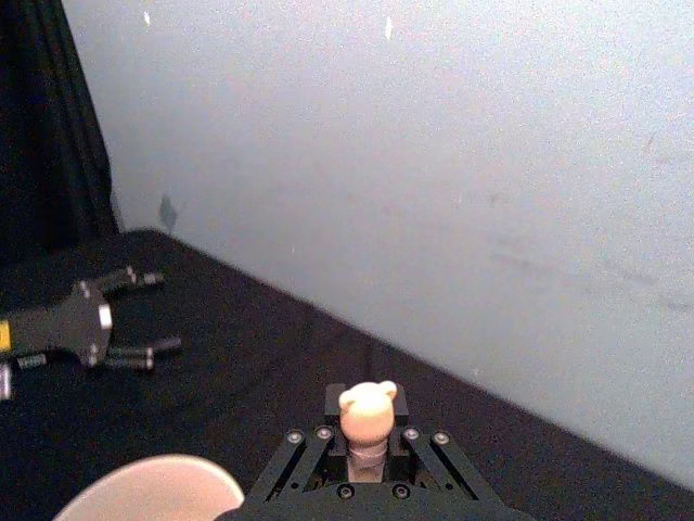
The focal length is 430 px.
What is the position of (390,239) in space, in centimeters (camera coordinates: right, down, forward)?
(5.4, -2.5, 49.7)

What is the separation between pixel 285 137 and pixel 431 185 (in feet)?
0.69

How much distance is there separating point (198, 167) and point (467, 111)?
459 millimetres

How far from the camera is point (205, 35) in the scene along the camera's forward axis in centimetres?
56.9

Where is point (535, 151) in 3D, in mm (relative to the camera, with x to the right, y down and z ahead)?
(164, -94, 365)

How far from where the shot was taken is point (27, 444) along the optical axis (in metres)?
0.40

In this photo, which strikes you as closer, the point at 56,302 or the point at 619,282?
the point at 619,282

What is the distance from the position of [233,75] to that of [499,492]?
1.845 ft

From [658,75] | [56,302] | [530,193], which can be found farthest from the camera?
[56,302]

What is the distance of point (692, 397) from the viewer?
0.36 metres

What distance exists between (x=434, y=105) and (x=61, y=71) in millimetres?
752

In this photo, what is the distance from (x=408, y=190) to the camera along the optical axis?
45.9 centimetres

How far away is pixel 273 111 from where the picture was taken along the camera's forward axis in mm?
541

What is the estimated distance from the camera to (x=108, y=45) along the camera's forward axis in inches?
28.50

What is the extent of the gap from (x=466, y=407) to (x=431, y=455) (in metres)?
0.36

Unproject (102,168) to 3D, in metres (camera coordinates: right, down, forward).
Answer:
(-0.504, -0.192, 0.884)

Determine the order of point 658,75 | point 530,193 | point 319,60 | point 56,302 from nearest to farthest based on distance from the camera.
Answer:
point 658,75 < point 530,193 < point 319,60 < point 56,302

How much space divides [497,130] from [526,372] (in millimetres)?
250

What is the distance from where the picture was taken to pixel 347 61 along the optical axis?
17.65 inches

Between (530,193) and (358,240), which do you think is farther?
(358,240)

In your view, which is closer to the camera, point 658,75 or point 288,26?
point 658,75

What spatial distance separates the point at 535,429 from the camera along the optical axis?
1.400ft

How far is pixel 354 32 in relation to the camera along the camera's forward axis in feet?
1.42
